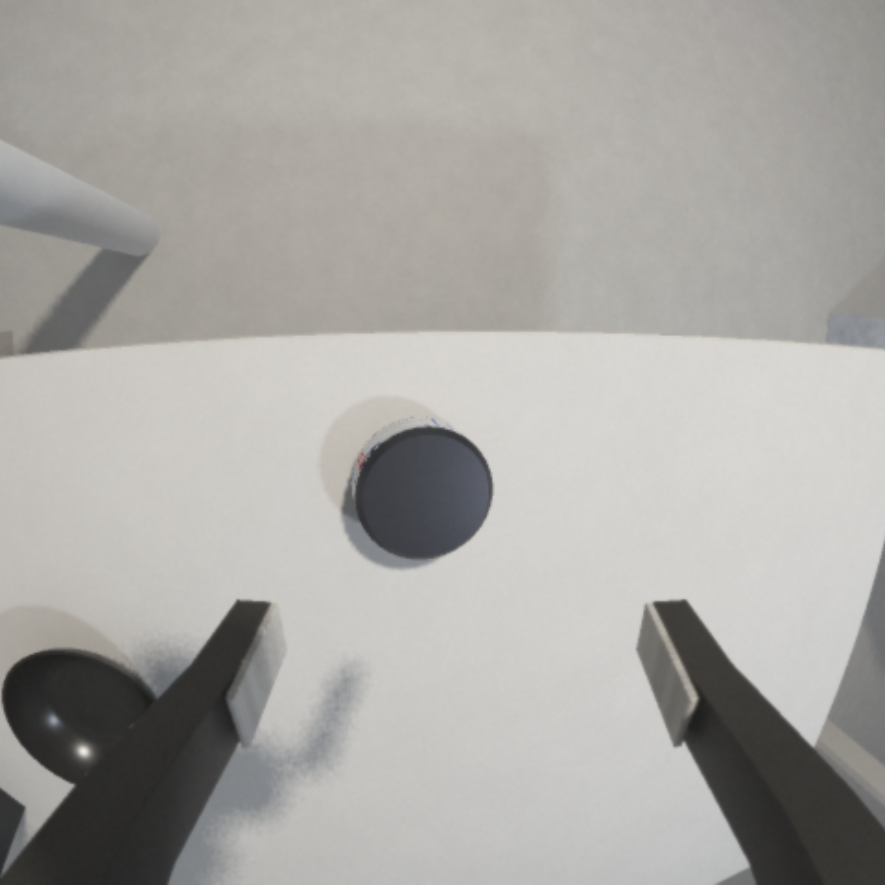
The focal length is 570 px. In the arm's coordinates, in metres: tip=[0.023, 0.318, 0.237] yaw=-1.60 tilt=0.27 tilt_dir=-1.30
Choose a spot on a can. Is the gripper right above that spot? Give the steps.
Can: at (421, 489)
Going straight down, the gripper lands at: (359, 415)
Offset right in the picture ≈ 0.032 m
Offset up in the picture ≈ -0.040 m
Picture right, in the arm's axes = (cos(yaw), sin(yaw)) = (cos(-1.60), sin(-1.60)) = (-0.029, -1.000)
Picture up, in the arm's axes = (-sin(yaw), cos(yaw)) = (1.000, -0.029)
Move = offset right × picture right + offset up × picture up = 0.032 × (-0.029, -1.000) + (-0.040) × (1.000, -0.029) = (-0.041, -0.031) m
Target = tip + move = (0.023, 0.318) + (-0.041, -0.031) = (-0.018, 0.287) m
Distance to move = √((-0.041)² + (-0.031)²) = 0.051 m
Lined up (within 0.02 m)? 0.051 ≥ 0.02, so no
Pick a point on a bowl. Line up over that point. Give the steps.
Bowl: at (70, 707)
Going straight down, the gripper lands at: (359, 415)
Offset right in the picture ≈ -0.247 m
Offset up in the picture ≈ -0.212 m
Picture right, in the arm's axes = (cos(yaw), sin(yaw)) = (cos(-1.60), sin(-1.60)) = (-0.029, -1.000)
Picture up, in the arm's axes = (-sin(yaw), cos(yaw)) = (1.000, -0.029)
Move = offset right × picture right + offset up × picture up = -0.247 × (-0.029, -1.000) + (-0.212) × (1.000, -0.029) = (-0.205, 0.253) m
Target = tip + move = (0.023, 0.318) + (-0.205, 0.253) = (-0.182, 0.571) m
Distance to move = √((-0.205)² + 0.253²) = 0.326 m
Lined up already (within 0.02 m)? 0.326 ≥ 0.02, so no
